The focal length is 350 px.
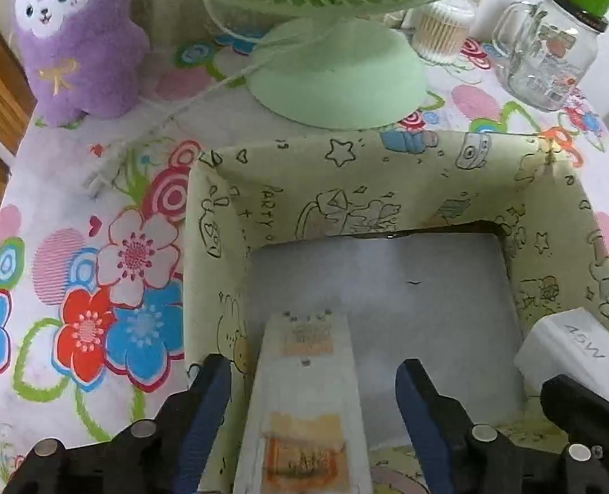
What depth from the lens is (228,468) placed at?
10.4 centimetres

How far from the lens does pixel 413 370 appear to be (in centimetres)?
10.0

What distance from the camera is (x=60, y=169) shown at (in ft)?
0.863

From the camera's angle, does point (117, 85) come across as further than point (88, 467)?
Yes

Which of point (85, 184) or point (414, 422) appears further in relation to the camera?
point (85, 184)

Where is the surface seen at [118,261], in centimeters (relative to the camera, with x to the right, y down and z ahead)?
(-13.5, 0.9, 22.7)

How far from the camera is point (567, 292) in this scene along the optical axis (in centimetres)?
14.8

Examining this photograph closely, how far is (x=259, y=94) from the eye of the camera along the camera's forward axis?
0.285 meters

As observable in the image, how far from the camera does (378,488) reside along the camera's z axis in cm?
10.3

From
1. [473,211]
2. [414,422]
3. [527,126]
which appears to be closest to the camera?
[414,422]

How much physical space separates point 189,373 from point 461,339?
16.7 cm

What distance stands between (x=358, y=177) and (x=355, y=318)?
0.088m

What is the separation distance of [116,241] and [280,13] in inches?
7.60

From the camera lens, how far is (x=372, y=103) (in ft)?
0.894

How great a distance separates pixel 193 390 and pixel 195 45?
37.0 centimetres

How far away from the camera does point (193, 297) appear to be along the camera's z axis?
0.119 meters

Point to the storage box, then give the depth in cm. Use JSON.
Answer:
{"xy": [363, 171], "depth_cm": 15.6}

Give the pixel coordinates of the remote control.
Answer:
(304, 406)

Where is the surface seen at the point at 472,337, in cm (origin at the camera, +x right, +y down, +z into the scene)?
(10.8, 5.7, 19.9)
